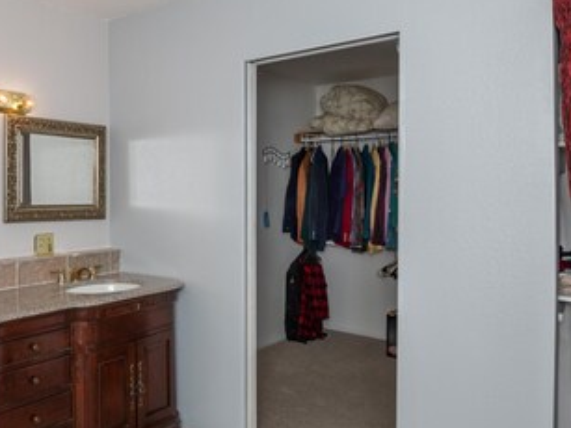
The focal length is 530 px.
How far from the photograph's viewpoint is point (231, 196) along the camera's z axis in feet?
8.69

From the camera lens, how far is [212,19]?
2.70 meters

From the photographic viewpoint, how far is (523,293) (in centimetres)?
199

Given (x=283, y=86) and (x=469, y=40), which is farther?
(x=283, y=86)

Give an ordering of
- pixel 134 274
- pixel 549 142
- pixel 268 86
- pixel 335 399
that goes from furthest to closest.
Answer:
1. pixel 268 86
2. pixel 335 399
3. pixel 134 274
4. pixel 549 142

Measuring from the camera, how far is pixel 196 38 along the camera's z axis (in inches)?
109

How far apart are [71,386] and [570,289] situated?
1.98 m

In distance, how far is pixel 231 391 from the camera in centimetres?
268

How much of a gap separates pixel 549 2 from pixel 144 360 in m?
2.17

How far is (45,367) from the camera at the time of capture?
2132 mm

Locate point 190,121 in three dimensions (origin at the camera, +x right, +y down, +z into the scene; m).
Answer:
(-0.51, -0.48, 2.79)

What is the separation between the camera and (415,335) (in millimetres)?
2193

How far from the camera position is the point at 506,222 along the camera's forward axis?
2.02m

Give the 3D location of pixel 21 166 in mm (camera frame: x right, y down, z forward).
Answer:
(-1401, -254, 2640)

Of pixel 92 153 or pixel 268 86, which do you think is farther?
pixel 268 86

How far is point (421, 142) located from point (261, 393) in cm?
219

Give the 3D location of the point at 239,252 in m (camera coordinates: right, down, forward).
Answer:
(-0.24, 0.19, 2.64)

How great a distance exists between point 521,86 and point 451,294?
76 cm

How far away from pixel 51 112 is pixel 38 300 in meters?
1.10

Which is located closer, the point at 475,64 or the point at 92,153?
the point at 475,64

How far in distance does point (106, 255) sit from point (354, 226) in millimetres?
2159

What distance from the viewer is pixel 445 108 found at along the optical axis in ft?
6.96

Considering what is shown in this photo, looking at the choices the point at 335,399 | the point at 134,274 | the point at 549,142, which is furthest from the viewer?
the point at 335,399
